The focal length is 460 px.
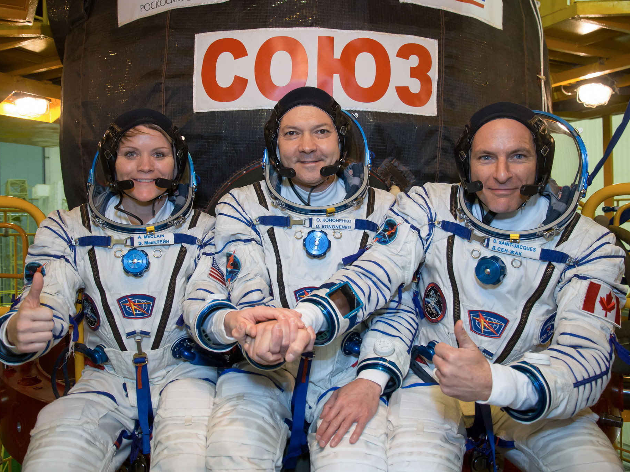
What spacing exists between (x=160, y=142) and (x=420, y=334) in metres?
1.32

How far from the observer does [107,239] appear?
1.84 m

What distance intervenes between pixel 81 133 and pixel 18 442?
172cm

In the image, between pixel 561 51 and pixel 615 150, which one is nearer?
pixel 561 51

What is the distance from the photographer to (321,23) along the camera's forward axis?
246 cm

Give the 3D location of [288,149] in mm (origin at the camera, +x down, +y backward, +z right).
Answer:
(-350, -1861, -108)

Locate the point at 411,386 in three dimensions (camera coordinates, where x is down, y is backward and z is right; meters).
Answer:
(0.53, -1.63, 0.34)

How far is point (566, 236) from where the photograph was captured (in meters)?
1.58

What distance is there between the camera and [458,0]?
263 centimetres

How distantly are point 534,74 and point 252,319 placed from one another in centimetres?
259

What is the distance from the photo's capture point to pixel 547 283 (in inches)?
61.9

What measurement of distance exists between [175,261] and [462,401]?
1.26 meters

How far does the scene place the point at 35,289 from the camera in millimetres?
1495

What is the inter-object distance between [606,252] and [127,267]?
5.64 feet

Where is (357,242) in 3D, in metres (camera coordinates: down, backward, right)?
(0.03, -1.84, 0.17)

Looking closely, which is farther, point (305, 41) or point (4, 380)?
point (305, 41)

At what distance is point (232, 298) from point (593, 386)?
118 cm

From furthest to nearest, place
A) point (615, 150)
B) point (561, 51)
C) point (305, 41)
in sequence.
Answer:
point (615, 150)
point (561, 51)
point (305, 41)

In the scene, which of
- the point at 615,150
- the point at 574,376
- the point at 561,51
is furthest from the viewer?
the point at 615,150

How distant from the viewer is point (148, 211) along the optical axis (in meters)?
2.01

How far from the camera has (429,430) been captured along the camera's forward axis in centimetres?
144

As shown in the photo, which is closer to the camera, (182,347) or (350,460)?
(350,460)

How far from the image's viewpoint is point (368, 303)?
1.55 m
